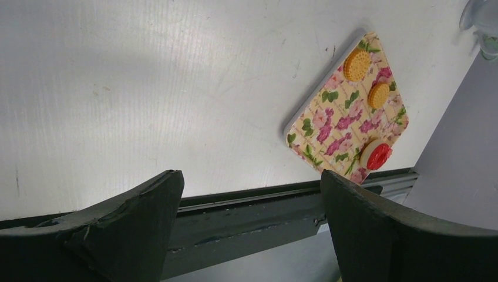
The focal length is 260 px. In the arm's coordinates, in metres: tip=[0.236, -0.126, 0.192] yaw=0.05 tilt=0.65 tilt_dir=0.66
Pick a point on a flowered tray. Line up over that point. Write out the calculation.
Flowered tray: at (337, 124)
Spot straight below the gripper: (167, 93)
Gap right in the image ≈ 0.280 m
Gap up in the image ≈ -0.103 m
Image right, in the arm's axes = (cos(yaw), sin(yaw)) = (cos(0.05), sin(0.05)) = (0.999, 0.050)
Image up, in the arm's axes = (-sin(yaw), cos(yaw)) = (-0.050, 0.999)
Move = gap right × image right + gap up × image up = 0.280 × (0.999, 0.050) + (-0.103) × (-0.050, 0.999) = (0.285, -0.089) m
New position = tip + move = (0.236, -0.126) + (0.285, -0.089) = (0.521, -0.215) m
Length of the move = √(0.285² + (-0.089)²) = 0.299 m
Lined up to begin with (within 0.02 m)? 0.299 ≥ 0.02, so no
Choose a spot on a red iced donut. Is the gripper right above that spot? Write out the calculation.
Red iced donut: at (377, 151)
Spot straight below the gripper: (167, 93)
Gap right in the image ≈ 0.385 m
Gap up in the image ≈ -0.176 m
Image right, in the arm's axes = (cos(yaw), sin(yaw)) = (cos(0.05), sin(0.05)) = (0.999, 0.050)
Image up, in the arm's axes = (-sin(yaw), cos(yaw)) = (-0.050, 0.999)
Move = gap right × image right + gap up × image up = 0.385 × (0.999, 0.050) + (-0.176) × (-0.050, 0.999) = (0.393, -0.157) m
New position = tip + move = (0.236, -0.126) + (0.393, -0.157) = (0.629, -0.283) m
Length of the move = √(0.393² + (-0.157)²) = 0.423 m
Lined up (within 0.02 m)? 0.423 ≥ 0.02, so no
